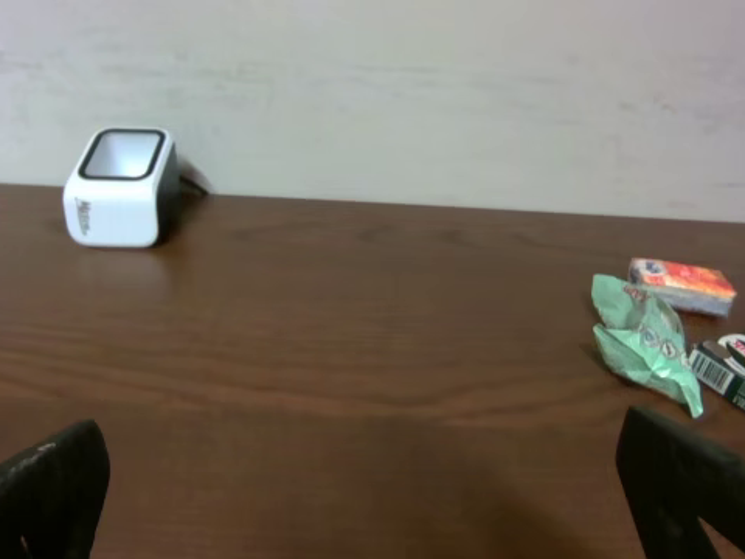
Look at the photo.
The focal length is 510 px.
How far are the pincers' tips from the green packet at 640,334? 13.2 inches
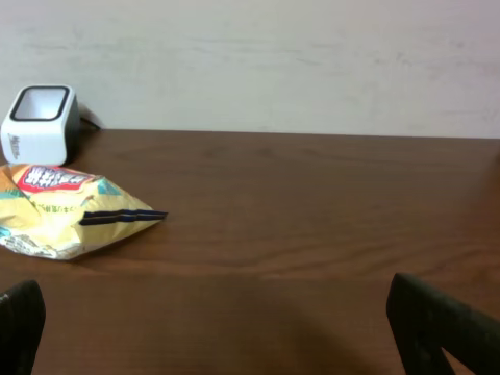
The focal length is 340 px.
How far are the pincers' tips from the white-and-yellow plastic snack bag at 53,211? 10.9 inches
